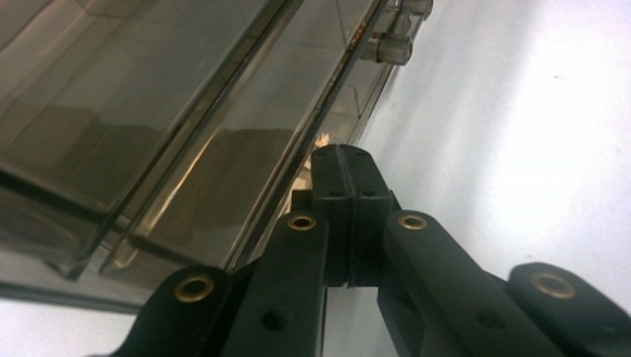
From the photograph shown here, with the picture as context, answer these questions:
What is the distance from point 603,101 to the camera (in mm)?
112

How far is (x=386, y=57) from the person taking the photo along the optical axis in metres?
0.11

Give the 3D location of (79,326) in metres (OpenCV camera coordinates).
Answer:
(-0.089, 0.056, 0.120)

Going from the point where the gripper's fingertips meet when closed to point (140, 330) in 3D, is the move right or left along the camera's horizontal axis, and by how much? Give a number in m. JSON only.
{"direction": "left", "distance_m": 0.037}

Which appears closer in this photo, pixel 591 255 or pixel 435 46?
pixel 591 255

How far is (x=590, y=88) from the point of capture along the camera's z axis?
11.5cm

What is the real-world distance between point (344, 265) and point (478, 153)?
2.71 inches

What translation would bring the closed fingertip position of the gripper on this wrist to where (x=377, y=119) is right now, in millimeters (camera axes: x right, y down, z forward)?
(15, -26, 18)

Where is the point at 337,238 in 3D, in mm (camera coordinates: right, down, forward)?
(5, 14, 76)

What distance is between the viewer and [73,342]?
0.12m

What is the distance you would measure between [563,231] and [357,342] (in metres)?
0.07

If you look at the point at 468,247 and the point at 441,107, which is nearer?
the point at 468,247

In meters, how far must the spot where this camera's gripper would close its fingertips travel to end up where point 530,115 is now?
0.07

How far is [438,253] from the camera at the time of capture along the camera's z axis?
61mm

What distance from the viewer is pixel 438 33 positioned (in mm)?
144

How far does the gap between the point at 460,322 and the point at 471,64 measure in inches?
4.63

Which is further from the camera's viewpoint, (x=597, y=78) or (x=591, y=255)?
(x=597, y=78)

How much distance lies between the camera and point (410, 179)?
11.6cm

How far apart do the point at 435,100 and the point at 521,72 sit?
3.5 centimetres

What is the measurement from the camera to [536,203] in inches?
4.02

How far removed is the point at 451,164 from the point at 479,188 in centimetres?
1.2

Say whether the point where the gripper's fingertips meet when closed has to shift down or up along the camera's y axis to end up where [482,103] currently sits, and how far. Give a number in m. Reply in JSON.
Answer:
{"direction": "up", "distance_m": 0.031}

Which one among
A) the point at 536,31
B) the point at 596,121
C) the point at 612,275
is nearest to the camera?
the point at 612,275

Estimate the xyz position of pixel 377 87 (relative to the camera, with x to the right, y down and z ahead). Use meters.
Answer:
(0.025, -0.038, 0.133)

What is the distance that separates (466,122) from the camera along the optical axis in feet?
0.40

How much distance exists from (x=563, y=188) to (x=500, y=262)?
0.107 feet

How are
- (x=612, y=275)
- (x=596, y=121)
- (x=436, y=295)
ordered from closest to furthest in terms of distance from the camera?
1. (x=436, y=295)
2. (x=612, y=275)
3. (x=596, y=121)
